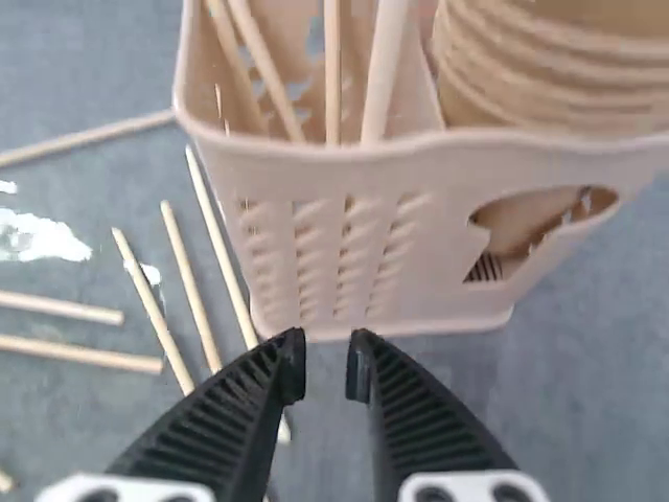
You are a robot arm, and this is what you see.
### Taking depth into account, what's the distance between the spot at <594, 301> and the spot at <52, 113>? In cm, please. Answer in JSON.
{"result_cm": 34.8}

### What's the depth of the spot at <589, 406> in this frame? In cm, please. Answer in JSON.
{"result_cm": 23.5}

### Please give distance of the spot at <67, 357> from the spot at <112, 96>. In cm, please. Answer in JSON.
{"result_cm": 17.4}

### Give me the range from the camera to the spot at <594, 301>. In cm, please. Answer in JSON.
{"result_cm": 25.8}

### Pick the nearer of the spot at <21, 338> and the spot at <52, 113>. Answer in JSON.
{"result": "spot at <21, 338>"}

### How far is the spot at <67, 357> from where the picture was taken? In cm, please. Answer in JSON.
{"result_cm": 24.2}

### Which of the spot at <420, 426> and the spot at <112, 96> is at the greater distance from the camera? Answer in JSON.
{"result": "spot at <112, 96>"}

